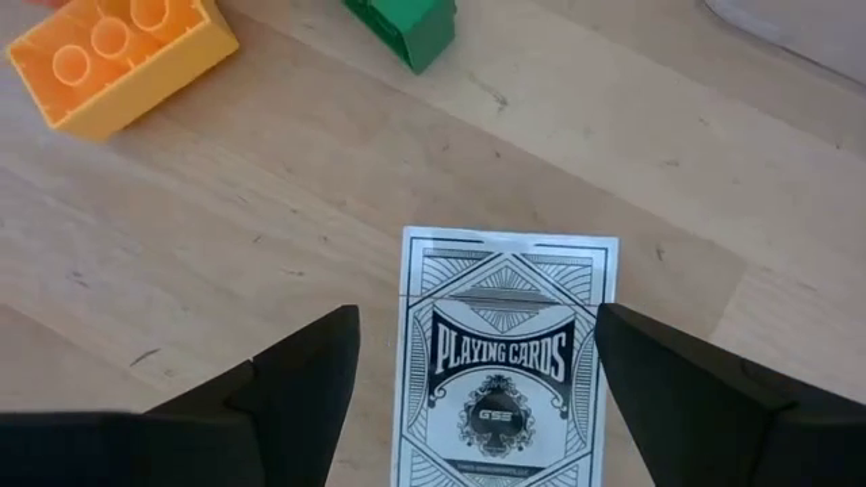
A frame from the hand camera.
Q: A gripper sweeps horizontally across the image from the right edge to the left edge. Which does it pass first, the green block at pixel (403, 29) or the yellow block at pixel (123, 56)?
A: the green block
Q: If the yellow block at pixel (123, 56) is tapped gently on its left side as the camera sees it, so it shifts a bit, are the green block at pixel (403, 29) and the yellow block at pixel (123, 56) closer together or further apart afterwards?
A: closer together
